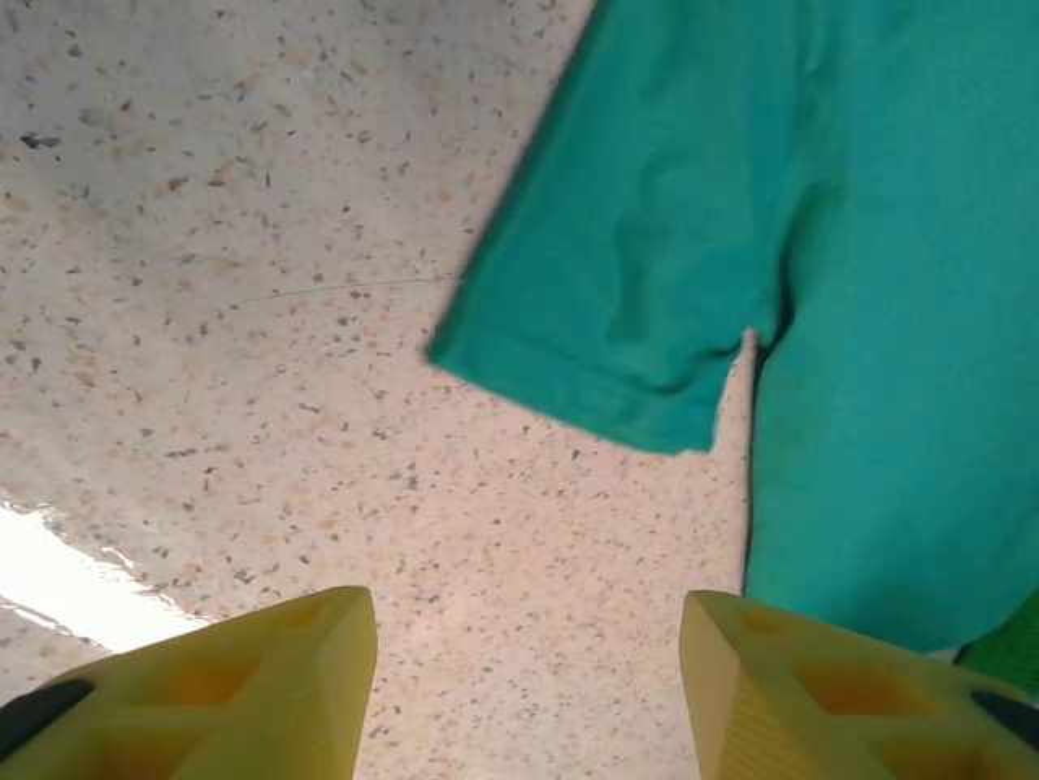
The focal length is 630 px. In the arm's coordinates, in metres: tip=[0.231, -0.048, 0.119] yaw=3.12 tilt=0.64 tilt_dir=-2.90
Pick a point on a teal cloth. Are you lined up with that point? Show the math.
Teal cloth: pixel (809, 174)
Spot straight below the gripper: (303, 408)
Error right in the image ≈ 0.213 m
Error up in the image ≈ 0.064 m
Image right, in the arm's axes = (cos(yaw), sin(yaw)) = (cos(3.12), sin(3.12)) = (-1.000, 0.022)
Image up, in the arm's axes = (-sin(yaw), cos(yaw)) = (-0.022, -1.000)
Move = error right * image right + error up * image up = 0.213 * (-1.000, 0.022) + 0.064 * (-0.022, -1.000) = (-0.214, -0.059) m
New position = tip + move = (0.231, -0.048) + (-0.214, -0.059) = (0.017, -0.107) m
Distance to move = sqrt((-0.214)^2 + (-0.059)^2) = 0.222 m
Lined up (within 0.02 m)? 0.222 >= 0.02, so no
